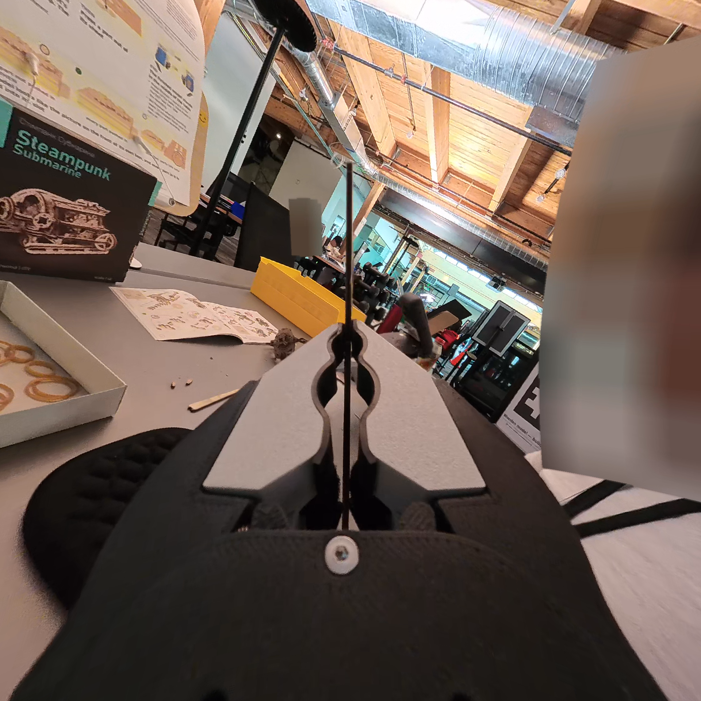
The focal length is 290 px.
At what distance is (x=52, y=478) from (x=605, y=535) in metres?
0.432

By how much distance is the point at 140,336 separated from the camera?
372mm

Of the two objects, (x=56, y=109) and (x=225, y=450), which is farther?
(x=56, y=109)

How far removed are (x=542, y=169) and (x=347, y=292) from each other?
5624 mm

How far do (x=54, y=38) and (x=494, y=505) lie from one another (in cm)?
62.3

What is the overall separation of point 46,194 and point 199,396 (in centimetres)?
27.8

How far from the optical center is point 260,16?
115.77 inches

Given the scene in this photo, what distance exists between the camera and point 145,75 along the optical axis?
442 mm

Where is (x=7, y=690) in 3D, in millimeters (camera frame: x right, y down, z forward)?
(-137, 136, 118)

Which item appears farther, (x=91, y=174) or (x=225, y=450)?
(x=91, y=174)

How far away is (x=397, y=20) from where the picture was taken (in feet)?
7.331

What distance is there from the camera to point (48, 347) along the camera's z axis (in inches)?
10.46

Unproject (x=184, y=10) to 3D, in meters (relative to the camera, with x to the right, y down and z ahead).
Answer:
(-0.272, -0.557, 0.481)

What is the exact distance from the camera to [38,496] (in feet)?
0.540

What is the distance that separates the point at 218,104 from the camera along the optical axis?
15.003 feet

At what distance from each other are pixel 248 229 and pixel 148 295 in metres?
0.846

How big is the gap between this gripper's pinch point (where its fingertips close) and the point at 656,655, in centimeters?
28.8

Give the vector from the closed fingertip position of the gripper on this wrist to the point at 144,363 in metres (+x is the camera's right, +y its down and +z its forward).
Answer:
(-0.231, 0.029, 0.178)

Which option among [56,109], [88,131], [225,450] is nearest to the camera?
[225,450]

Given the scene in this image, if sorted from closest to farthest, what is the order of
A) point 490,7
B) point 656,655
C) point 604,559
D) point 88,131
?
point 656,655
point 604,559
point 88,131
point 490,7

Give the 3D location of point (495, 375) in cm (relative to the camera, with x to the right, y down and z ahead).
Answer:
(113.6, 19.2, 229.7)

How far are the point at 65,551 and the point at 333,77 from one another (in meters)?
6.289

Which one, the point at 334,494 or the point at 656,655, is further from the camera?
the point at 334,494

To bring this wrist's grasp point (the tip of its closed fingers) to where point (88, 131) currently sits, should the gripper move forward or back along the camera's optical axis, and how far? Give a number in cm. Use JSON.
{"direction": "forward", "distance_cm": 24.3}

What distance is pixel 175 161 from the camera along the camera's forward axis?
0.520m

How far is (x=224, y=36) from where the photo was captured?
4.127m

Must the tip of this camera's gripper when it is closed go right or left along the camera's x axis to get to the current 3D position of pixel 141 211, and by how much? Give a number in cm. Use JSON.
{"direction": "left", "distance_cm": 29.7}
